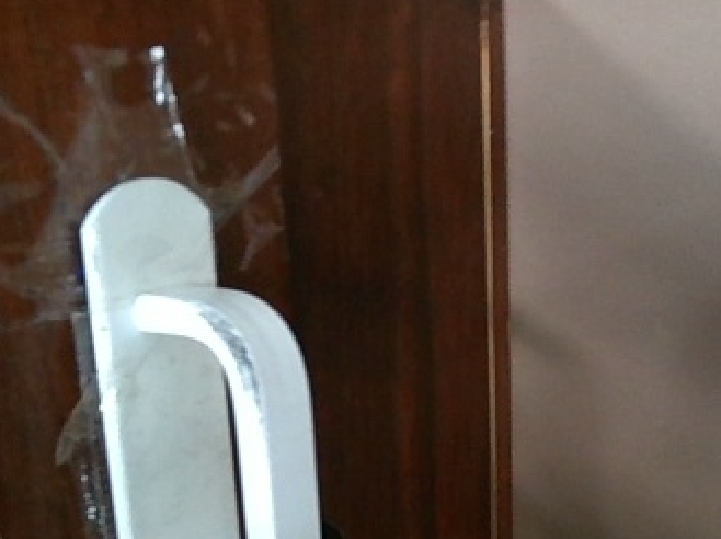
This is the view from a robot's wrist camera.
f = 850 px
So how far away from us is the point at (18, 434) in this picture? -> 15.0 centimeters
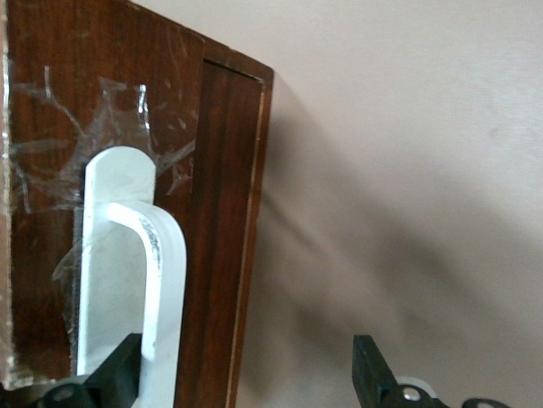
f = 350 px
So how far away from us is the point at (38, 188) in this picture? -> 14.6 centimeters
